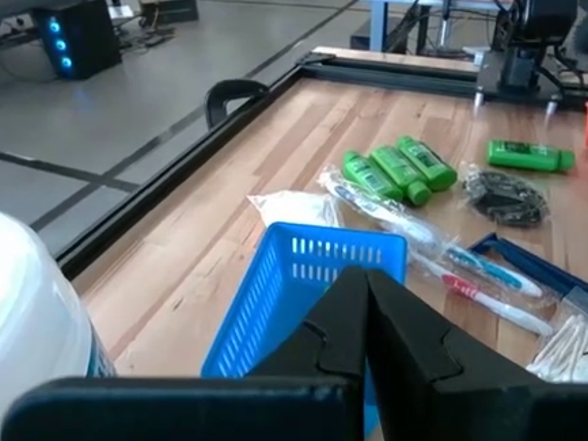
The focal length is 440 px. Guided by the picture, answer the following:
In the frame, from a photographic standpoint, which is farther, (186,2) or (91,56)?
(186,2)

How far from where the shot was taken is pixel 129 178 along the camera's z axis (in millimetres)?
2365

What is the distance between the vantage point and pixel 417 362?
0.062m

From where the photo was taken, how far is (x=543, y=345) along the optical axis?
12.41 inches

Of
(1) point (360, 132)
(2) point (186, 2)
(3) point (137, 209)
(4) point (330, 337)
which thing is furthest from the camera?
(2) point (186, 2)

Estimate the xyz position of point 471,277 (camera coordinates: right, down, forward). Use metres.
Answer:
(0.157, 0.050, 0.376)

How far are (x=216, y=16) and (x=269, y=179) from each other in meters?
5.268

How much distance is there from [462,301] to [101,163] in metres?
2.506

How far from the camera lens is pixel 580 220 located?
0.440 m

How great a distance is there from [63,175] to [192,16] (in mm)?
3364

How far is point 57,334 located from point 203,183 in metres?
0.436

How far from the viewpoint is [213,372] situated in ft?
0.888

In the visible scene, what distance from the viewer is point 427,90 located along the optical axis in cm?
73.9

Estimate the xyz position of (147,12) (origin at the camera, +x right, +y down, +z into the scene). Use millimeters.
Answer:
(-1592, -2269, 4886)

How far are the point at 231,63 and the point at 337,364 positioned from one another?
4.070 m

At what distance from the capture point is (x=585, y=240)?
0.414 m

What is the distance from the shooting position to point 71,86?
3545mm

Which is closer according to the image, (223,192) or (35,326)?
(35,326)

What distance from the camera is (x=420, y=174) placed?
0.481m

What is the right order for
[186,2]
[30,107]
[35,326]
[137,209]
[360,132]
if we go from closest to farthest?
[35,326] → [137,209] → [360,132] → [30,107] → [186,2]

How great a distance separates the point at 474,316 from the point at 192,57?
4132 millimetres

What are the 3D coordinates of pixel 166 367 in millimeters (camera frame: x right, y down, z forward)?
(-95, 109, 335)
